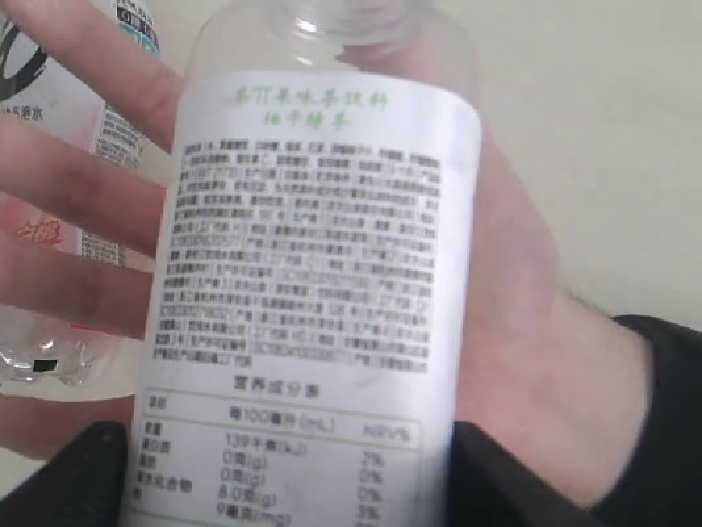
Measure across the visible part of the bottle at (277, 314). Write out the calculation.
True span ≈ 5.2 cm
Opposite edges: (151, 304), (460, 330)
Span in pixels = √((460 − 151)² + (330 − 304)²) = 310 px
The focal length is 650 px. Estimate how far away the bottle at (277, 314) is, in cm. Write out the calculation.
Depth = focal length × true span / span in pixels = 650 × 5.2 / 310 = 10.9 cm
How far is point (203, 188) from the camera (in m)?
0.108
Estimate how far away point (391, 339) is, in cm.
10.1
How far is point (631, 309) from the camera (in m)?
0.306
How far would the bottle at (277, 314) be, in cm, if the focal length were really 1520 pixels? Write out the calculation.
Depth = focal length × true span / span in pixels = 1520 × 5.2 / 310 = 25.5 cm
